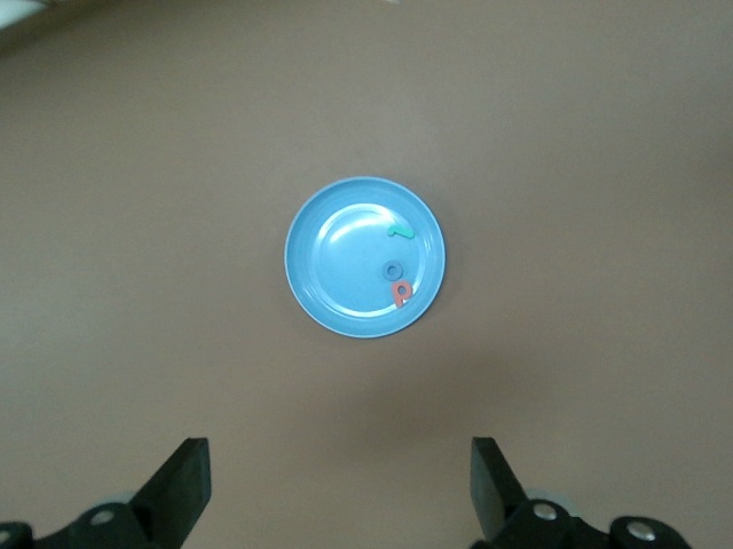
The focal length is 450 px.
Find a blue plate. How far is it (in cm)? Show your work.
Position in the image: (364, 248)
Opposite edges: (308, 201), (421, 314)
Span in the image = √((421 - 308)² + (314 - 201)²) = 160 px
Actual span ≈ 19.8 cm
Distance from the camera = focal length × actual span / span in the image = 450 × 19.8 / 160 = 55.7 cm
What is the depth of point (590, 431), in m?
0.565
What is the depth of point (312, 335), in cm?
58.0
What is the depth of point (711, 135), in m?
0.534
